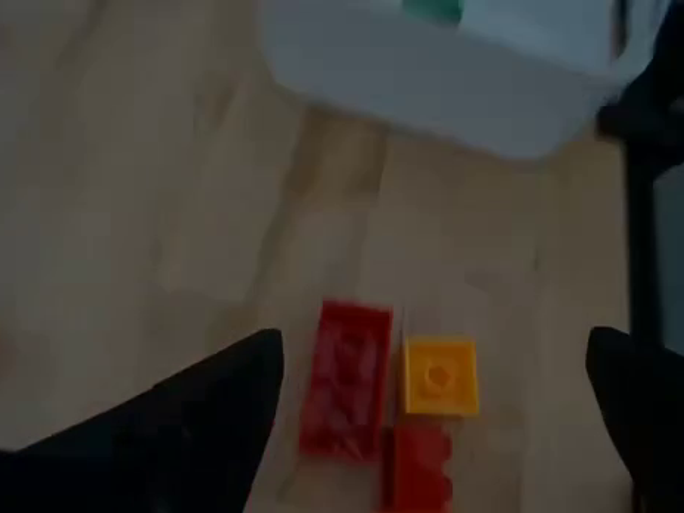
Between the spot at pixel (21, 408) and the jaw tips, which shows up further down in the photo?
In the photo, the spot at pixel (21, 408) appears further down.

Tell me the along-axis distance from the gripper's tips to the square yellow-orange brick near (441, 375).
The gripper's remaining advance to be level with the square yellow-orange brick near (441, 375) is 8.1 cm.

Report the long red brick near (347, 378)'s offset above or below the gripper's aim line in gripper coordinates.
The up/down move of the end effector in its own frame that lines it up with the long red brick near (347, 378) is 5.4 cm down.

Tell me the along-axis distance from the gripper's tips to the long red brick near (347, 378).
The gripper's remaining advance to be level with the long red brick near (347, 378) is 7.4 cm.

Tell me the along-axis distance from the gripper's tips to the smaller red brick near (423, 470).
The gripper's remaining advance to be level with the smaller red brick near (423, 470) is 4.9 cm.

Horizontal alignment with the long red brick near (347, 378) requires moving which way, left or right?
With the gripper as reference, the long red brick near (347, 378) sits to the left.

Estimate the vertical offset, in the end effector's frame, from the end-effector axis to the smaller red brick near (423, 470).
For the arm to point straight at the smaller red brick near (423, 470), its up/down shift in gripper coordinates is 7.9 cm down.

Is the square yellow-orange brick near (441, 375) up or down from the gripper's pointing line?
For pointing at the square yellow-orange brick near (441, 375), the required vertical shift in the gripper's own frame is down.

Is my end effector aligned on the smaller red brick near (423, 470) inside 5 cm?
no

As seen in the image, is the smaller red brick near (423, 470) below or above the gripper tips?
In the image, the smaller red brick near (423, 470) is below the gripper tips.

